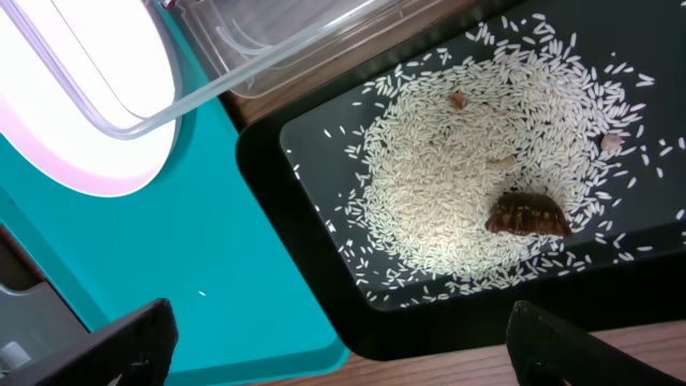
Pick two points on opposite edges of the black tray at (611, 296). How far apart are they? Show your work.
Physical size ≈ 22.6 cm
Opposite edges: (262, 204), (657, 149)
Size in the image = sqrt((657 - 262)^2 + (204 - 149)^2) = 399 px
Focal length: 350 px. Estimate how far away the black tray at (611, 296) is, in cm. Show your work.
Depth = focal length * physical size / size in the image = 350 * 22.6 / 399 = 19.8 cm
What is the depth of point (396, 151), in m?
0.221
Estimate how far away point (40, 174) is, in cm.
32.4
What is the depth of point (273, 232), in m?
0.276
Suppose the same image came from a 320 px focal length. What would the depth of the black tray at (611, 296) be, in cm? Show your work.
Depth = focal length * physical size / size in the image = 320 * 22.6 / 399 = 18.1 cm
